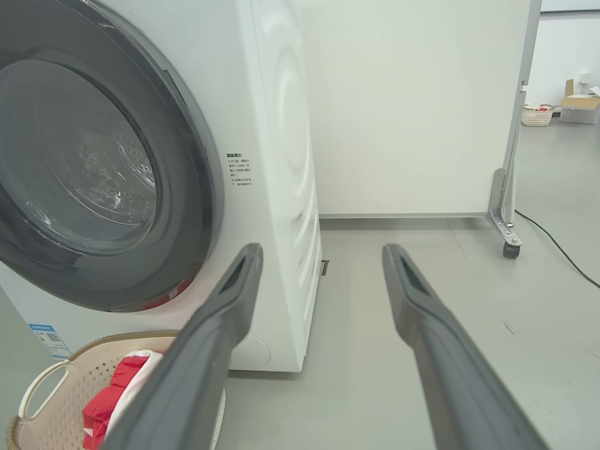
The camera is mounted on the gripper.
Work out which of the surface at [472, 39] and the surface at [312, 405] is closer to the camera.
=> The surface at [312, 405]
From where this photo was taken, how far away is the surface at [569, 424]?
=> Approx. 458 millimeters
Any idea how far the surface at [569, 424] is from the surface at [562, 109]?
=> Approx. 3000 millimeters
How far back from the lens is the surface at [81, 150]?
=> Approx. 440 millimeters
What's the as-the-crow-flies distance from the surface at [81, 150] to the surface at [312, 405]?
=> Approx. 554 millimeters
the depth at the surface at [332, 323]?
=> Approx. 722 millimeters
